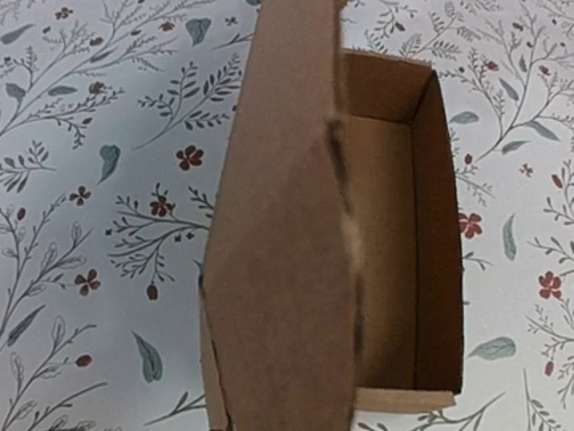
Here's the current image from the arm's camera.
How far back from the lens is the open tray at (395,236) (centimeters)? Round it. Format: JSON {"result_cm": 24}
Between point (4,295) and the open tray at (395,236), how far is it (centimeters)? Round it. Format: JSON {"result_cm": 22}
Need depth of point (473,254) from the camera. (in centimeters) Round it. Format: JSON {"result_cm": 24}
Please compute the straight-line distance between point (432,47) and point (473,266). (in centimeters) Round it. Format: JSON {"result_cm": 18}
